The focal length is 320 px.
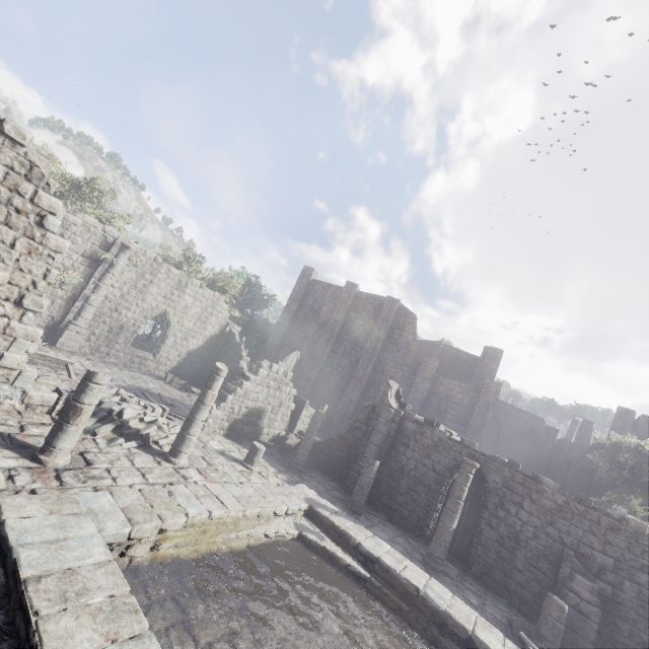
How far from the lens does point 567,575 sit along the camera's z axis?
11492 millimetres

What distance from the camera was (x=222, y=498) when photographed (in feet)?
28.7

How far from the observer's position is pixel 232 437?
1587 centimetres

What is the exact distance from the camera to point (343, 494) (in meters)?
15.2

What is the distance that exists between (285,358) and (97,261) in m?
17.7

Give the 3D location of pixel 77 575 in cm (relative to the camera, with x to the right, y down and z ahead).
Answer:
(-360, 366, 473)

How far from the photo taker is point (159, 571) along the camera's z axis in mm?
6285

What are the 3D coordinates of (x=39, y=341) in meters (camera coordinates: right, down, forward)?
(-8.15, 0.48, 9.27)

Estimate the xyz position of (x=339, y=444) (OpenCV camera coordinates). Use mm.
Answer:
(803, 6561, 17719)

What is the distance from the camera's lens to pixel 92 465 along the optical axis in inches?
321

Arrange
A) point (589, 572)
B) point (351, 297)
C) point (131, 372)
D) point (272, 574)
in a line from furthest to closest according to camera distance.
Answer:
point (351, 297)
point (131, 372)
point (589, 572)
point (272, 574)

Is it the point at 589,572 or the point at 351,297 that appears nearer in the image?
the point at 589,572

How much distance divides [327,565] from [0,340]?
34.9 ft

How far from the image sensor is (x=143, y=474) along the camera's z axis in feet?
29.0

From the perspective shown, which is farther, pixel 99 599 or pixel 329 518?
pixel 329 518

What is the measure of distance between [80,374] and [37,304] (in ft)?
23.4

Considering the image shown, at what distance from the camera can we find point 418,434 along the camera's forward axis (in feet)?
52.3

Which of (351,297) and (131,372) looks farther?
(351,297)

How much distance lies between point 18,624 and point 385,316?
2770 centimetres

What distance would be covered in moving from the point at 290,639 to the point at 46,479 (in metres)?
5.97

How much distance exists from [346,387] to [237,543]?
2133 centimetres

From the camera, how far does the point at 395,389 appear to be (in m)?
18.0

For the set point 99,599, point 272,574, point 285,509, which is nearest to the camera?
point 99,599
